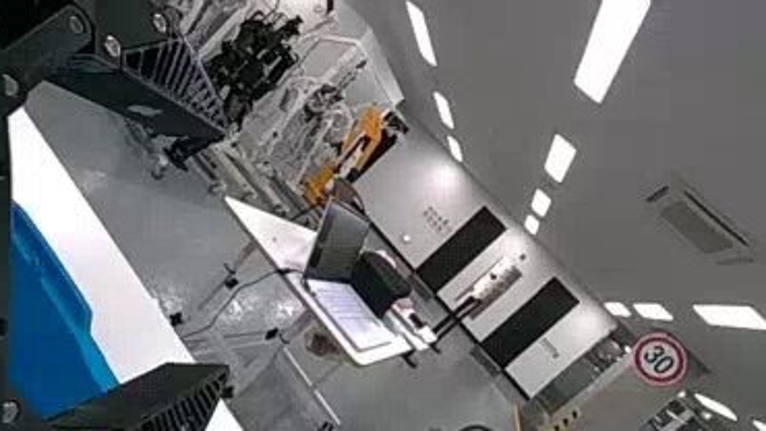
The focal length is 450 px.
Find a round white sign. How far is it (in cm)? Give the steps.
Pixel: (659, 353)
Edge pixels: (634, 359), (686, 359)
Span in the image = 686 − 634 = 52 px
Real span ≈ 47.3 cm
Distance from the camera = focal length × real span ÷ span in the image = 450 × 47.3 ÷ 52 = 409.3 cm
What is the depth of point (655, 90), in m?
2.968
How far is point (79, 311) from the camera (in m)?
0.297
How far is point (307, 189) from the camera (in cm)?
677.7
